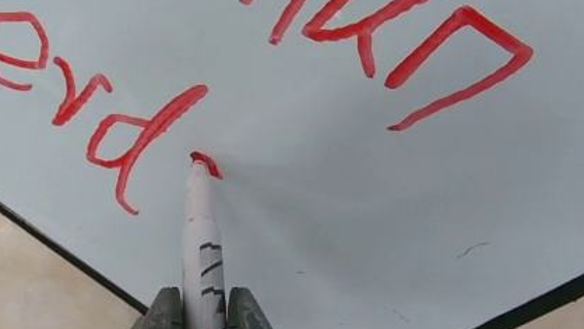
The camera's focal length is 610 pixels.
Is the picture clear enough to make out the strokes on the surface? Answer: Yes, the image is a little soft, but the strokes are easy to make out.
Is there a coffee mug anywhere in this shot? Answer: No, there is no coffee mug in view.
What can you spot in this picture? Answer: There is a pale pen-like marker held by dark gripper fingers, a white board with red writing, and a bit of beige floor.
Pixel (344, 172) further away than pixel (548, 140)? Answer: Yes.
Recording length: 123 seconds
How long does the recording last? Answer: 123 seconds
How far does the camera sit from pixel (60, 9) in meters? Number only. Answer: 0.168
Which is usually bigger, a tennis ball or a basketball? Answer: A basketball is usually much bigger than a tennis ball.
